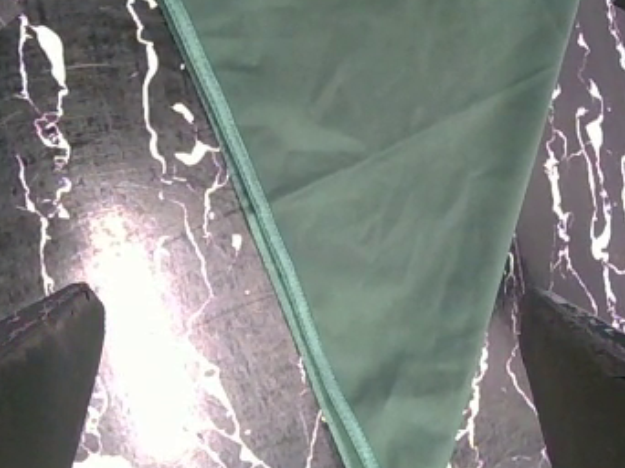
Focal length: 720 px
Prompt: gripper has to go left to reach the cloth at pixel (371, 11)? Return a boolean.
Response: False

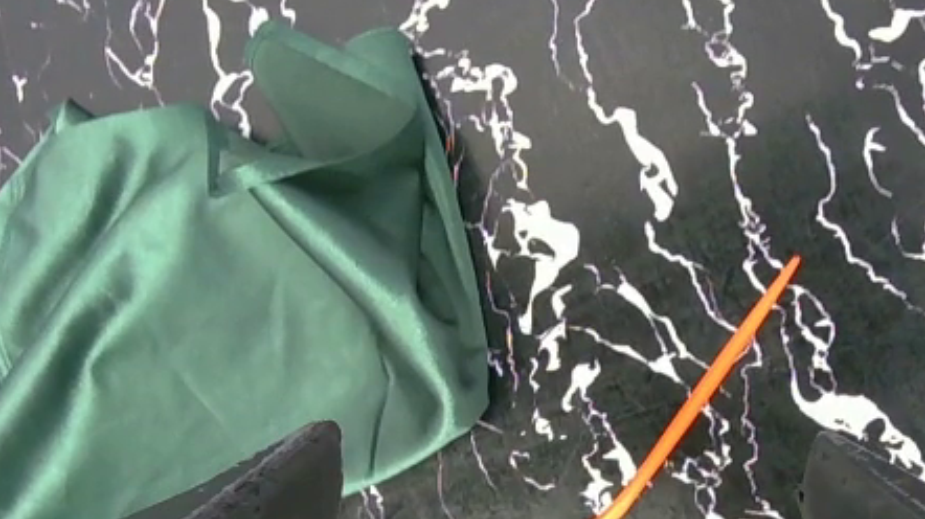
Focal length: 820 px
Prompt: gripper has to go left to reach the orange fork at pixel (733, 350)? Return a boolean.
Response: False

